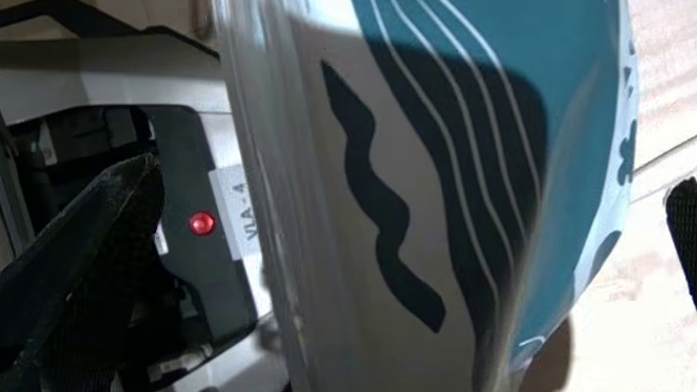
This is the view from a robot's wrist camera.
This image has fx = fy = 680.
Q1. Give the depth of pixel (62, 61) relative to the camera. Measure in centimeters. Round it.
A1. 74 centimeters

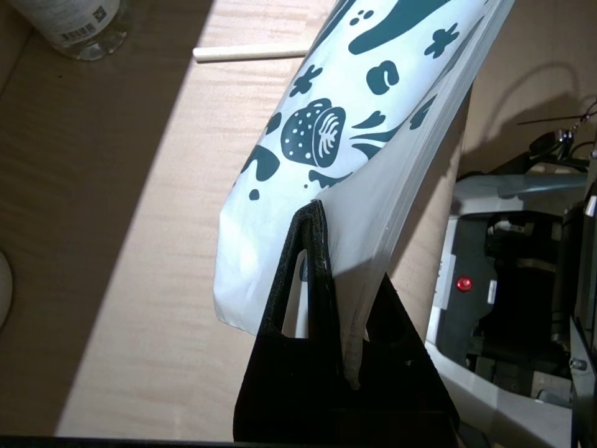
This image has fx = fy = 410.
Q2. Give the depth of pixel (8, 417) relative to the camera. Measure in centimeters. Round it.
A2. 25 centimeters

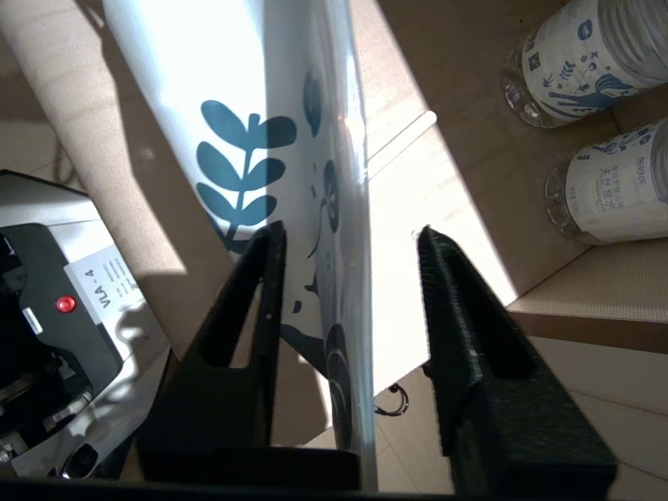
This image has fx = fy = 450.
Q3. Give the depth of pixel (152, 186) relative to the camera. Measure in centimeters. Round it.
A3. 24 centimeters

